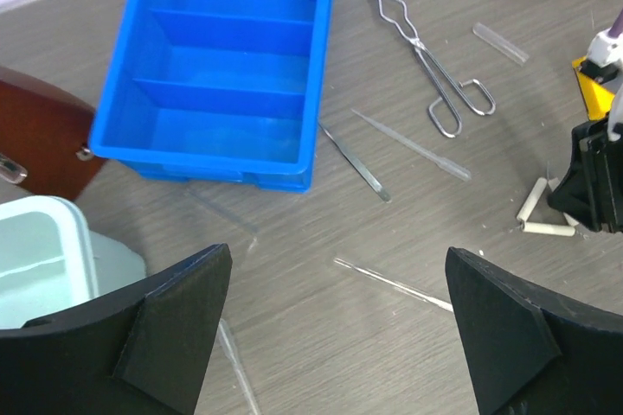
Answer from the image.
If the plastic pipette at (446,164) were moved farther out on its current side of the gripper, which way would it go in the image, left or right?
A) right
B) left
A
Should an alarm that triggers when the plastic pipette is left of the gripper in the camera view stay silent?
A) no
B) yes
B
